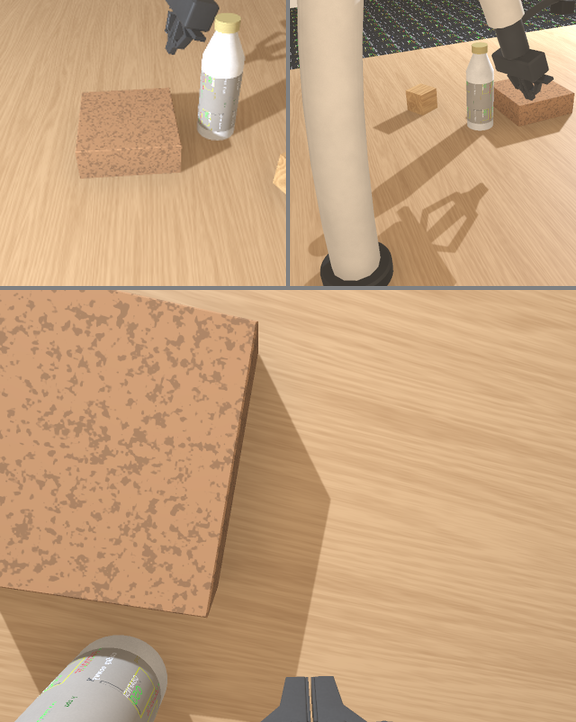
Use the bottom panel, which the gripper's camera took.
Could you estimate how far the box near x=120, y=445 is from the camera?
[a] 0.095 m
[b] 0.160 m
b
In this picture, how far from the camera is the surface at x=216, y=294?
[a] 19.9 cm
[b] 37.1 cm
a
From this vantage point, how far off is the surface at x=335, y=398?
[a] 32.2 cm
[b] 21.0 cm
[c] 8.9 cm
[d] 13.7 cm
b
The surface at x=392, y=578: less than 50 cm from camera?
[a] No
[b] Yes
b
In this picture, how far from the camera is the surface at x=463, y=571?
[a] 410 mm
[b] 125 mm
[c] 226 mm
c
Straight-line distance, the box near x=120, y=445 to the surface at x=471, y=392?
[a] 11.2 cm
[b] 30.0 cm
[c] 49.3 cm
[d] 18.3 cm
d
